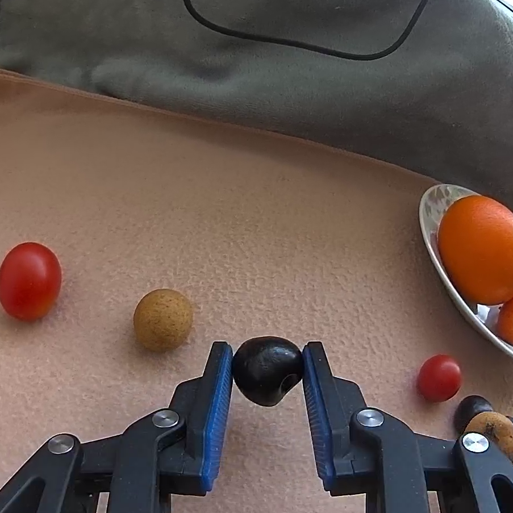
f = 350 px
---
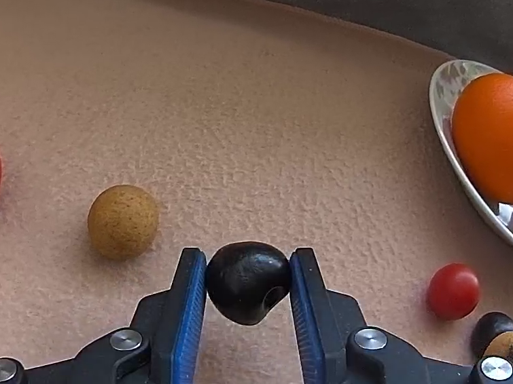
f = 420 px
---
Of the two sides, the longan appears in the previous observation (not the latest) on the left.
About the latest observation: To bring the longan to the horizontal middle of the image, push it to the right.
